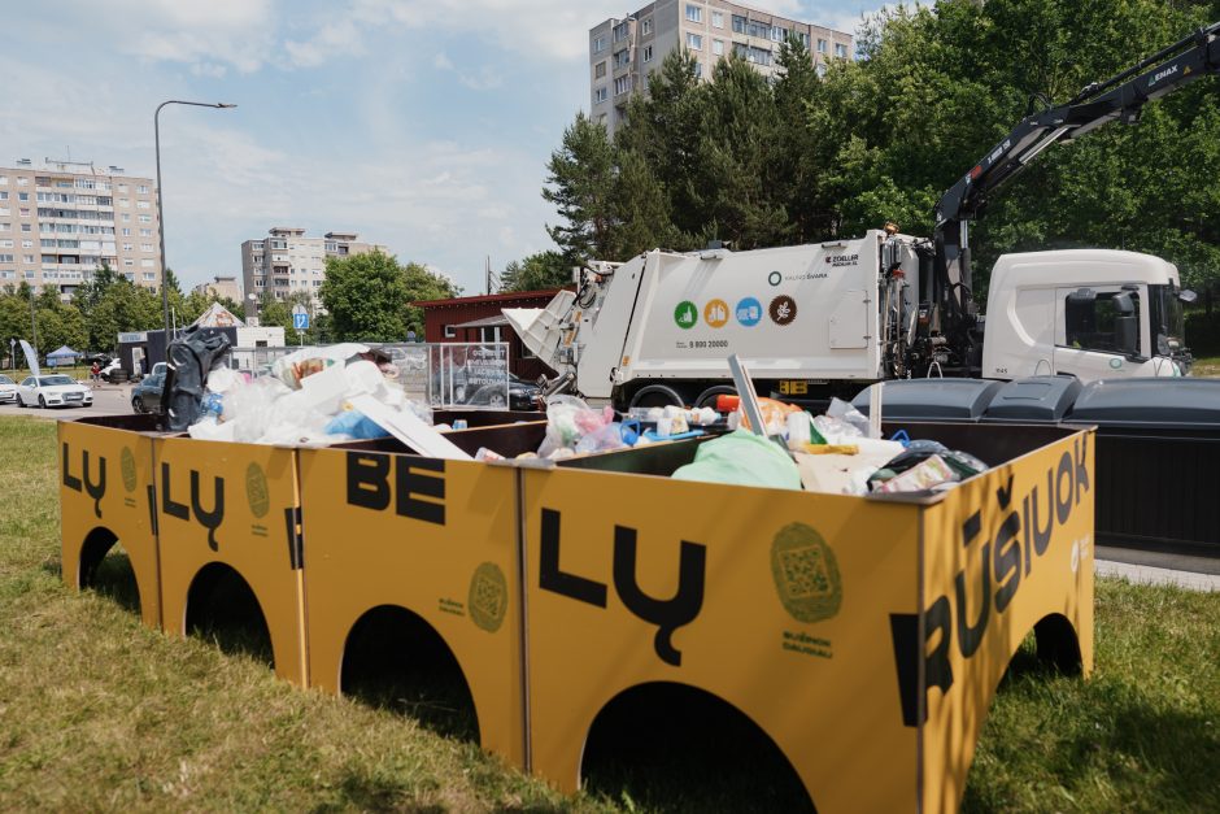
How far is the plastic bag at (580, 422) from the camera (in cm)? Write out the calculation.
Edge pixels: (546, 414), (613, 414)
Physical size ≈ 28.9 cm
Size in the image = 613 - 546 = 67 px
Focal length ≈ 860 px
Distance from the camera = focal length × physical size / size in the image = 860 × 28.9 / 67 = 371.0 cm
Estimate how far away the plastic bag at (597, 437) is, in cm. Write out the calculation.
Edge pixels: (574, 446), (622, 434)
Physical size ≈ 19.3 cm
Size in the image = √((622 - 574)² + (446 - 434)²) = 49 px
Distance from the camera = focal length × physical size / size in the image = 860 × 19.3 / 49 = 338.7 cm
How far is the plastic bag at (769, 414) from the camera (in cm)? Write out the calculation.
Edge pixels: (738, 427), (801, 408)
Physical size ≈ 28.2 cm
Size in the image = √((801 - 738)² + (427 - 408)²) = 66 px
Distance from the camera = focal length × physical size / size in the image = 860 × 28.2 / 66 = 367.5 cm
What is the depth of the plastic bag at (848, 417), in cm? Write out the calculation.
Edge pixels: (827, 409), (872, 430)
Physical size ≈ 22.3 cm
Size in the image = √((872 - 827)² + (430 - 409)²) = 50 px
Distance from the camera = focal length × physical size / size in the image = 860 × 22.3 / 50 = 383.6 cm
